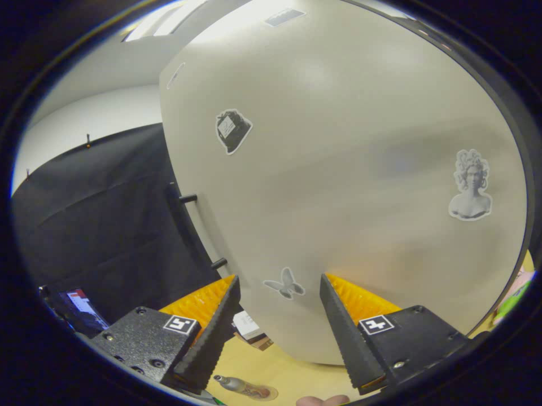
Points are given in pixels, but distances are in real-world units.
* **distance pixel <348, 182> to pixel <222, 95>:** 15.7 centimeters
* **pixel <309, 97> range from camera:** 9.4 centimeters
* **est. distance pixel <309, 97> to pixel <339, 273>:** 13.9 centimeters
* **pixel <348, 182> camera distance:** 9.6 centimeters
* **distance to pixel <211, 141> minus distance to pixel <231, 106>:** 3.8 centimeters
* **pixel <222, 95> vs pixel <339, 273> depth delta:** 3.4 centimeters
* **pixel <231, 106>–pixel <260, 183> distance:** 9.0 centimeters
